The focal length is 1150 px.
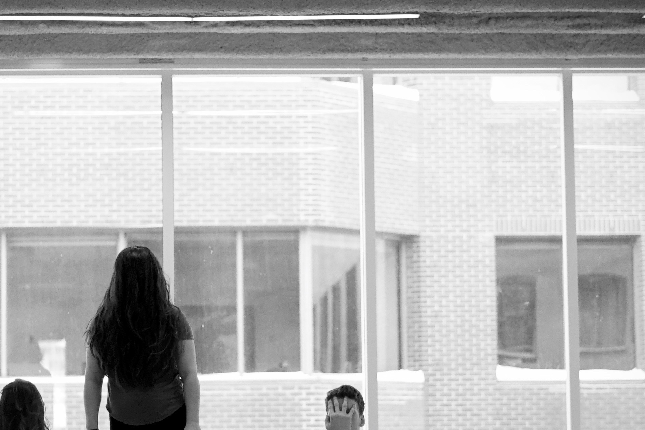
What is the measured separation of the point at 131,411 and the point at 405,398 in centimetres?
281

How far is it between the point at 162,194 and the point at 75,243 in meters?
0.61

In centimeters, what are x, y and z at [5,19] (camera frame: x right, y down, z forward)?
(-165, -102, 600)

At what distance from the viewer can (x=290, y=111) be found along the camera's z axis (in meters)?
7.14

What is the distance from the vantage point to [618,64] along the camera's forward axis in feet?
23.9

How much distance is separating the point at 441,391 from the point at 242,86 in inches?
87.9

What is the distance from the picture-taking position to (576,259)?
7.22 m

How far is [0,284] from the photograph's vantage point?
6814 mm

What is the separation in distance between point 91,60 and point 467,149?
2.37 meters

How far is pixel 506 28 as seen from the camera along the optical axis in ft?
20.9

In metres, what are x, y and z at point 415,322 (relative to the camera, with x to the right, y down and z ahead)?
(0.57, 0.66, 7.11)

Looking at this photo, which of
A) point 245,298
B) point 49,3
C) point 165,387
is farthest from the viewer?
point 245,298

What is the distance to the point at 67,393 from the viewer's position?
6811mm

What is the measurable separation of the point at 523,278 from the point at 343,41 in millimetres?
1853

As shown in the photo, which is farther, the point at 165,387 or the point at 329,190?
the point at 329,190

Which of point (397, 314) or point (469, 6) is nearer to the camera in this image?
point (469, 6)

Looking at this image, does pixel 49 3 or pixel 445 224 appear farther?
pixel 445 224

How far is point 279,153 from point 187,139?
1.87ft

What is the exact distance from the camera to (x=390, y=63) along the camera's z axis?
23.1ft

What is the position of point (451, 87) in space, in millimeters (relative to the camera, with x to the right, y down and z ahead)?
(787, -779, 7328)

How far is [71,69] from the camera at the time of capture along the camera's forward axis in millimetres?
6847

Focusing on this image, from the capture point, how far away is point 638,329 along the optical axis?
23.7 ft

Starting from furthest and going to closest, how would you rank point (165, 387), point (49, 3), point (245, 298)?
point (245, 298), point (49, 3), point (165, 387)
